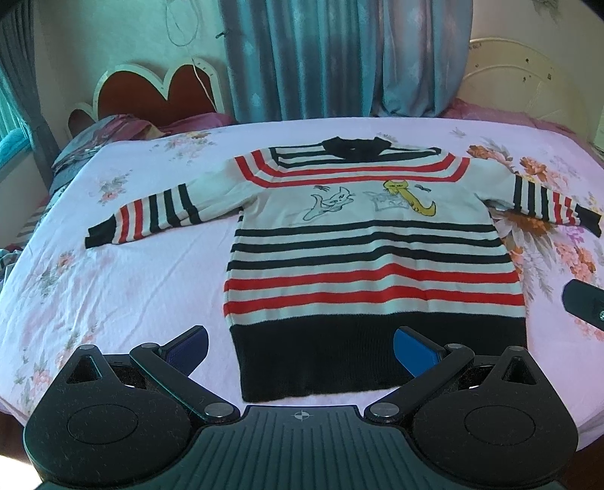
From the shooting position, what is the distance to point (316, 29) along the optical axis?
121.9cm

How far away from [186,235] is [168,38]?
1753 mm

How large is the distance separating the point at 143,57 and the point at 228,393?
2.121 m

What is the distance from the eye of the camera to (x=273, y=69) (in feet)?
4.736

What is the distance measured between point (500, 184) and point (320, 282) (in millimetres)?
454

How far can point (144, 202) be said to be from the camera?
531 mm

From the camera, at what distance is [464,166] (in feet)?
1.675

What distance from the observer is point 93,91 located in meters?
1.410

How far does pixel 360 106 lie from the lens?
5.194ft

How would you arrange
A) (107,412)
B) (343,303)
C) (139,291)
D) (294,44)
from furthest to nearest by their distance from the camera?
1. (294,44)
2. (139,291)
3. (343,303)
4. (107,412)

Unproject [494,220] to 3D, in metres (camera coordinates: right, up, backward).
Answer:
(0.340, 0.074, -0.423)

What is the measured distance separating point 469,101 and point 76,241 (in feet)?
7.127

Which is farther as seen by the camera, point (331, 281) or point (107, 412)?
point (331, 281)

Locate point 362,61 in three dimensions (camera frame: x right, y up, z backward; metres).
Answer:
(0.340, 1.183, -1.346)

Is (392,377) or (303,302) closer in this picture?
(392,377)

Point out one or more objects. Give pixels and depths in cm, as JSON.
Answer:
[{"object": "sweater", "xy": [372, 241], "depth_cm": 39.9}, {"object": "bed", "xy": [125, 287], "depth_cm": 39.2}]

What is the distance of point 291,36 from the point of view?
1264 millimetres

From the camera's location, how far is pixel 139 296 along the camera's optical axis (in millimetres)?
378
